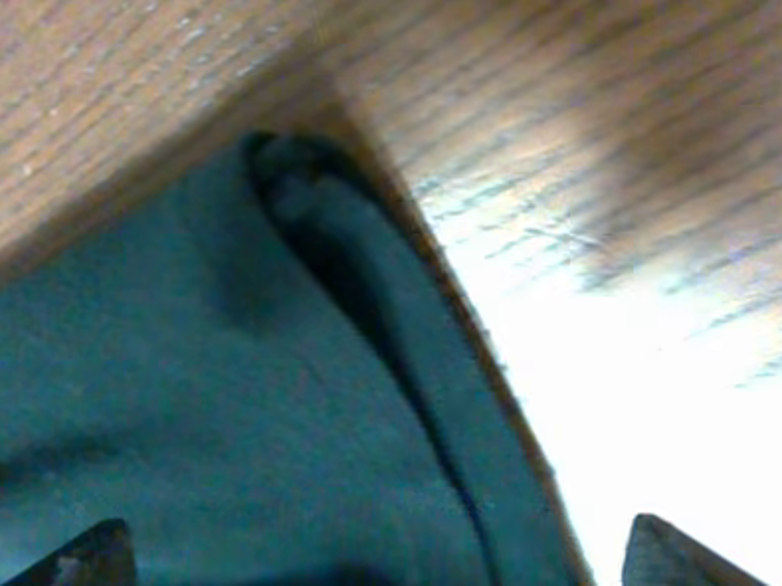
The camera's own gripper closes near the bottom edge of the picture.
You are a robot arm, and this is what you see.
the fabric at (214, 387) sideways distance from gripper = 1.4 inches to the left.
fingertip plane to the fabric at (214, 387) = 1.9 inches.
